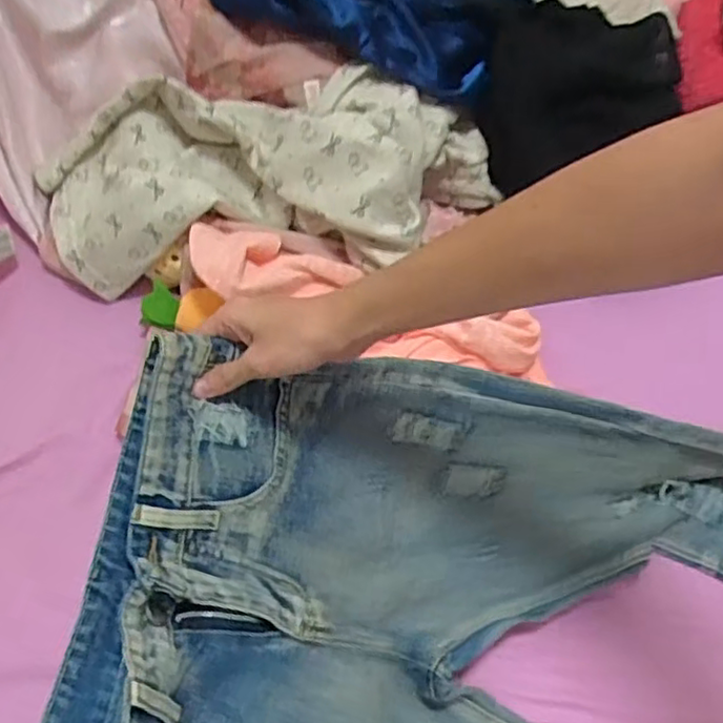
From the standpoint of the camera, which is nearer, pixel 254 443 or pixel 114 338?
pixel 254 443

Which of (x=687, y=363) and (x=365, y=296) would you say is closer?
(x=365, y=296)

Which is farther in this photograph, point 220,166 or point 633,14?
point 633,14

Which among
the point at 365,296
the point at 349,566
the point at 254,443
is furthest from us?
the point at 349,566

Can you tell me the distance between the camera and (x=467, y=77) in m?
0.731

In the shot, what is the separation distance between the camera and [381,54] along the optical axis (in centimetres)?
69.3

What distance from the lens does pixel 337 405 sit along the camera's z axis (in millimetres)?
561

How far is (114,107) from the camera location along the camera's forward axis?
2.379 feet

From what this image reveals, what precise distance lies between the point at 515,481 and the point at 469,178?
324mm

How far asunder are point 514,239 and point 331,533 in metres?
0.281

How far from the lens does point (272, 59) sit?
0.697 metres

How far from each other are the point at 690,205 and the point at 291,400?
0.308 m

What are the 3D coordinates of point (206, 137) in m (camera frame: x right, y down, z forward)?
(-0.155, -0.225, 0.706)

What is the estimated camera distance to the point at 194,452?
48.2 centimetres

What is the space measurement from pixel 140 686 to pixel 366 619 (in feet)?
0.658

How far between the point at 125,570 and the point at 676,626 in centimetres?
49.0

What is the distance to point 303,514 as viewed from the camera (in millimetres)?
526

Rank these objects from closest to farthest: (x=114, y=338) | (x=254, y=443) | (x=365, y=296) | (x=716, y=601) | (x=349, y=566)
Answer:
1. (x=365, y=296)
2. (x=254, y=443)
3. (x=349, y=566)
4. (x=716, y=601)
5. (x=114, y=338)

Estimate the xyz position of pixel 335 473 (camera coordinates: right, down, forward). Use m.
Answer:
(-0.020, 0.087, 0.550)

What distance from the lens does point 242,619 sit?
48.2cm

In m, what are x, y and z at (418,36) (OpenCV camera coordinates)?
(0.058, -0.331, 0.717)

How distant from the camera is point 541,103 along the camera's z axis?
2.415 feet

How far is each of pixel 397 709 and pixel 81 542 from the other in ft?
1.032
